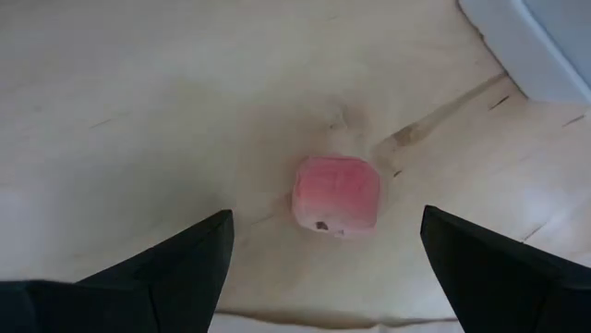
I'm trying to tell which is farther from the camera, the spot at (66, 250) or the spot at (429, 175). the spot at (429, 175)
For the spot at (271, 302) and the spot at (1, 238), whose distance to the camera is larger? the spot at (271, 302)
Which is the more distant of the spot at (488, 21) and the spot at (84, 263)? the spot at (488, 21)
Give me the depth of the spot at (238, 51). around 10.3 cm
Between the spot at (1, 238) and the spot at (84, 263), what's the distance? around 2.4 cm
Please give distance of the spot at (429, 175) from the spot at (271, 302). around 8.9 cm
